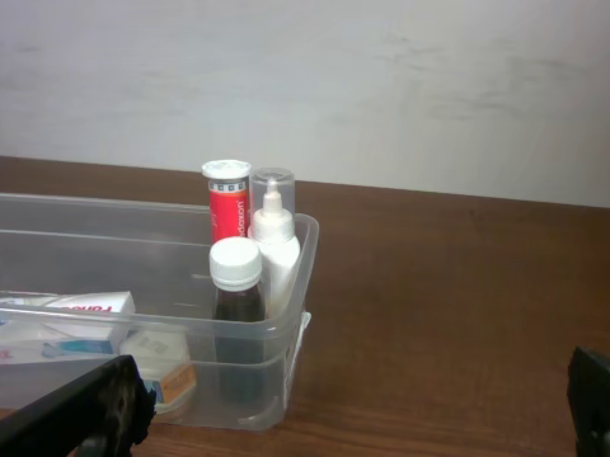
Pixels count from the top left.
The depth at the container at 62,201 is 35cm.
The depth at the spot at pixel 599,196 is 56cm.
The depth at the dark bottle at 238,298 is 26cm.
The depth at the spot at pixel 357,254 is 46cm.
The depth at the spot at pixel 301,196 is 59cm.
The depth at the spot at pixel 303,373 is 32cm.
Depth comparison of the spot at pixel 118,128 and the spot at pixel 366,102: the farther is the spot at pixel 118,128.
